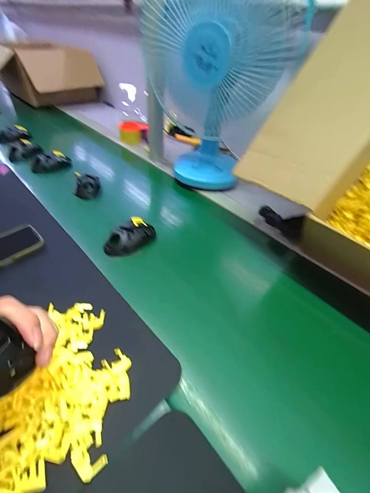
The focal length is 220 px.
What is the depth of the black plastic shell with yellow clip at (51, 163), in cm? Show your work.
Edge pixels: (30, 165), (71, 159)
Actual size ~ 12.3 cm
Size in the image = sqrt((71 - 30)**2 + (165 - 159)**2) = 41 px
Depth = focal length * actual size / size in the image = 220 * 12.3 / 41 = 66.0 cm
